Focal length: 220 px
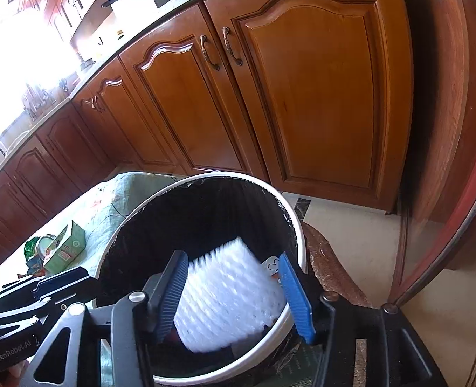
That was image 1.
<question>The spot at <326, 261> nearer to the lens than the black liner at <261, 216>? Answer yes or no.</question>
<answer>no</answer>
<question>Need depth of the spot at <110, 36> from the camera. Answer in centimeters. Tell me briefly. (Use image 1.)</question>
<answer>117cm, roughly.</answer>
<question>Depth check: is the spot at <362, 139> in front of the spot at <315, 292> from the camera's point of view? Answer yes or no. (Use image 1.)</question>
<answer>no</answer>
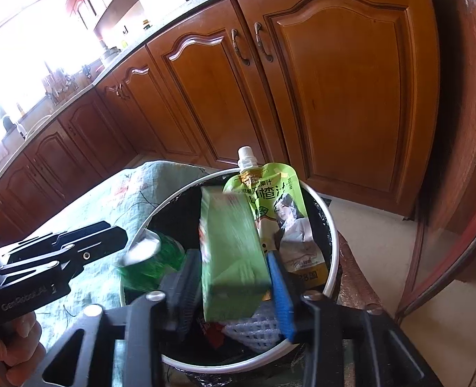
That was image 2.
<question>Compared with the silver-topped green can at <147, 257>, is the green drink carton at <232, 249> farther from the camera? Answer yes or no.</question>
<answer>no</answer>
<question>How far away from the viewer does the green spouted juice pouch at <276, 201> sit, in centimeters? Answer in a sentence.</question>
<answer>The green spouted juice pouch at <276, 201> sits about 19cm away.</answer>
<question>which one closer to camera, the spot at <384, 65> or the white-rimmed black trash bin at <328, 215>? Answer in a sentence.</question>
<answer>That would be the white-rimmed black trash bin at <328, 215>.</answer>
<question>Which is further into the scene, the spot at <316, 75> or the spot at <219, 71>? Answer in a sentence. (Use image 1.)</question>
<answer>The spot at <219, 71> is further.</answer>
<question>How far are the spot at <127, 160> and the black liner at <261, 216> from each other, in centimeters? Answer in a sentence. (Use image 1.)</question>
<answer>The distance is about 139cm.</answer>
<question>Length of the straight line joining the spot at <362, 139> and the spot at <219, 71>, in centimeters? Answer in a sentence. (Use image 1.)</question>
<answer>It's about 42cm.</answer>
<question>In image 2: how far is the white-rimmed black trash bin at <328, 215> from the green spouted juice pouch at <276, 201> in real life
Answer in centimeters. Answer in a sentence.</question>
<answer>It comes to 5cm.</answer>
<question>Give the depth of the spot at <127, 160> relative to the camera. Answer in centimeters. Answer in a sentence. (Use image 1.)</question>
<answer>The camera is 133cm from the spot at <127, 160>.</answer>
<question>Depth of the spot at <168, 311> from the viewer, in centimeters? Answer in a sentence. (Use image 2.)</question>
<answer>The depth is 7cm.</answer>
